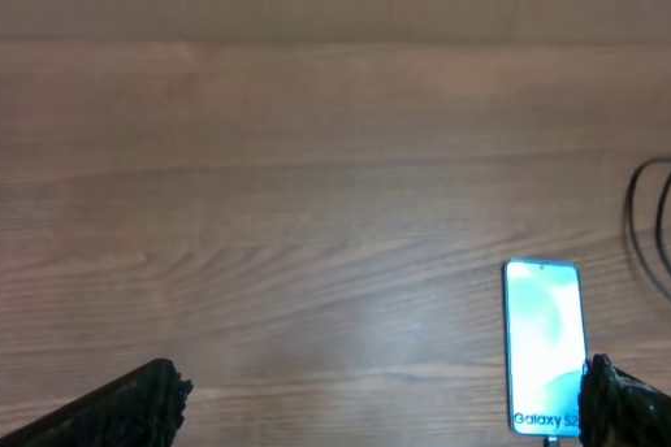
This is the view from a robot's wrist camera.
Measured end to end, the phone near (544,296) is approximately 15.9 cm.
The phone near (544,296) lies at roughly 40.7 cm from the camera.
